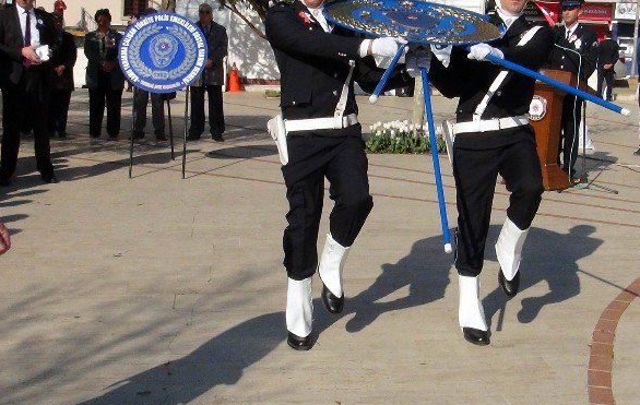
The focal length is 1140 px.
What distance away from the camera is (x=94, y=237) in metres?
9.01

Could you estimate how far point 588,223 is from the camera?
1023 cm

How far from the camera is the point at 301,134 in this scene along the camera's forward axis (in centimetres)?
614

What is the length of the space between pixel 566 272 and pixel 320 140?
2825mm

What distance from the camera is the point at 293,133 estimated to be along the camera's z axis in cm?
617

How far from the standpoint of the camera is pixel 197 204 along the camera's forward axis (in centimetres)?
1061

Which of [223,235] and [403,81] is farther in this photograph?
[223,235]

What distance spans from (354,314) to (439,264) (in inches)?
61.6

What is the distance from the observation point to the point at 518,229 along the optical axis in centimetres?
687

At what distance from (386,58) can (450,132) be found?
972 mm

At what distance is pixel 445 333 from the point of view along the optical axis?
6.54 metres

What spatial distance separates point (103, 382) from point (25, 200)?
5457 millimetres

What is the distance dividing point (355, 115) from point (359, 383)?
1.49 metres

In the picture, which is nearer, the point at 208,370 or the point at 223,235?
the point at 208,370

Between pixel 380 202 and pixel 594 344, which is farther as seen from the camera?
pixel 380 202

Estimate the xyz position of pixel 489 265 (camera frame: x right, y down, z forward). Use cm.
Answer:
(123, 46, 831)

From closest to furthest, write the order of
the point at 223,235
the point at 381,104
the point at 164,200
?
the point at 223,235 < the point at 164,200 < the point at 381,104

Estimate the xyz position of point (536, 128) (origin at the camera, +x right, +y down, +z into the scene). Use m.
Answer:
(2.36, -0.81, 12.46)

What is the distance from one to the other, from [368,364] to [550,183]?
256 inches

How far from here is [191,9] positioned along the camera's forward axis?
29.6 meters

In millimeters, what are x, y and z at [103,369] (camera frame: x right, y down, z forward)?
(-1099, 847, 5730)

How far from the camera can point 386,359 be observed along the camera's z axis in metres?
6.03

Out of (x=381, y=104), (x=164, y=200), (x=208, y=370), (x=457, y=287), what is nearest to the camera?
(x=208, y=370)
